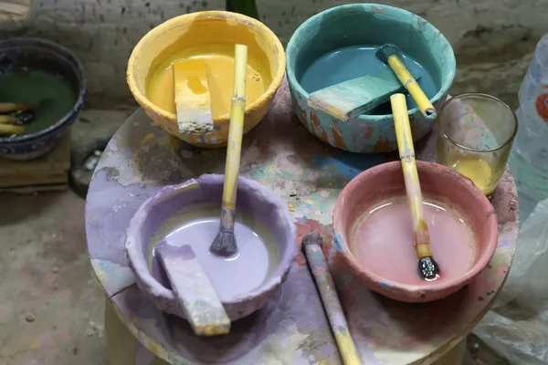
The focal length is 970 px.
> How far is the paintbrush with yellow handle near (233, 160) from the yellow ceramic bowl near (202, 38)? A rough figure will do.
18 cm
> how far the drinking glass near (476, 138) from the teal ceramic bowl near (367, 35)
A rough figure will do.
15 cm
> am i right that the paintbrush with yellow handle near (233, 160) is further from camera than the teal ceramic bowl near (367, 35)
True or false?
false
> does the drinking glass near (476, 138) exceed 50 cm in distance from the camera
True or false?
true
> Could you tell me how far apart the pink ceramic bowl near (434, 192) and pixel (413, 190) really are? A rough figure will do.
4 cm
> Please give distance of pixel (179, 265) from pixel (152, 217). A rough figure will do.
6 cm
